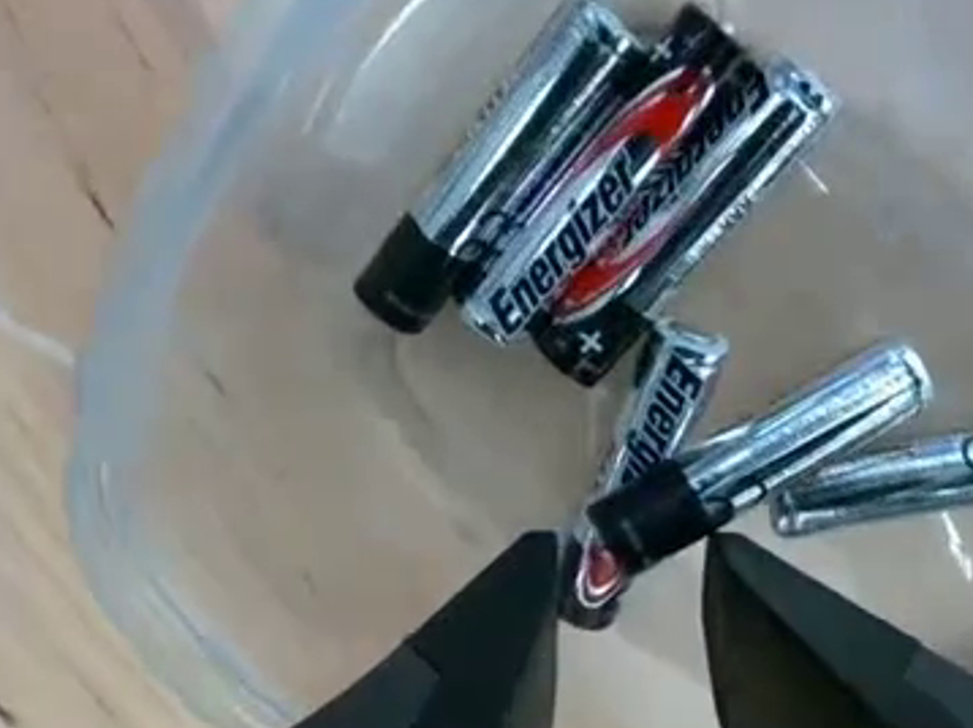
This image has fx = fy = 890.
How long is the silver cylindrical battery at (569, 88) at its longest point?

~4.5 centimeters

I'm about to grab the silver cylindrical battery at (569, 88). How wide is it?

~1.1 centimeters

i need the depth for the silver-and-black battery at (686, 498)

~11.1 centimeters

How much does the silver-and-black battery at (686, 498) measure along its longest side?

~4.6 centimeters

